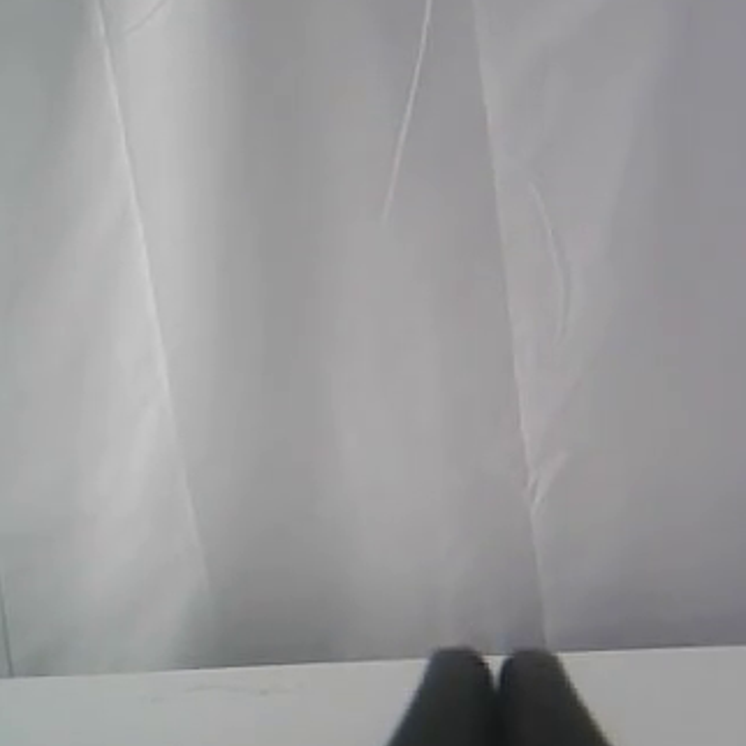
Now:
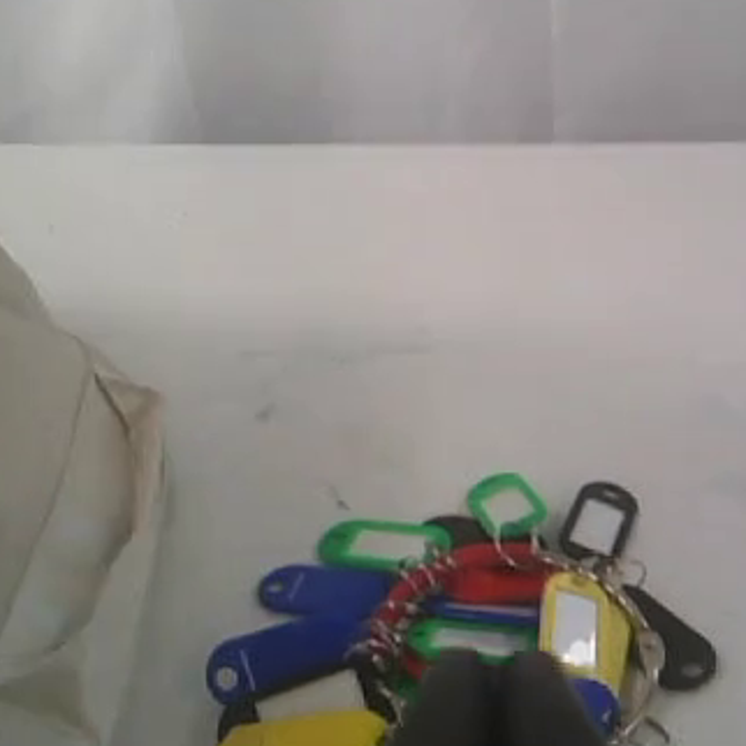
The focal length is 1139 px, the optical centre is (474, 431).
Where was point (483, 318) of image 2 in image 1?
out of view
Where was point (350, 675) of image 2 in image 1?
out of view
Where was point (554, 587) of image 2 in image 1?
out of view
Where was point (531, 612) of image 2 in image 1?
out of view
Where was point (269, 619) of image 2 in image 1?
out of view
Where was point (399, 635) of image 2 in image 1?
out of view
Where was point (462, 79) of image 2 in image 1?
[455, 593]
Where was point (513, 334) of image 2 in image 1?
out of view
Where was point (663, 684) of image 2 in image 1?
out of view
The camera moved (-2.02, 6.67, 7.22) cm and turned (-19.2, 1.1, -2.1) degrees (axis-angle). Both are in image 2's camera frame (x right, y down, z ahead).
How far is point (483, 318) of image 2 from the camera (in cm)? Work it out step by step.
Same point in image 1: out of view, so can't triangulate
Estimated depth ≈ 54.7 cm
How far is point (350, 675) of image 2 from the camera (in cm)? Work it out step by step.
Same point in image 1: out of view, so can't triangulate
Estimated depth ≈ 32.7 cm
